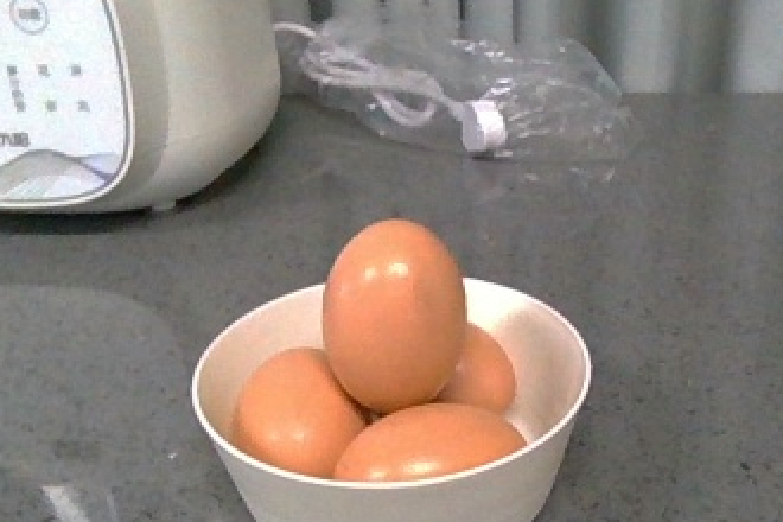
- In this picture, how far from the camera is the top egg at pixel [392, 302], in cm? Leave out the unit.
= 26.3
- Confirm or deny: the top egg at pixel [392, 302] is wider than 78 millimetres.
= nope
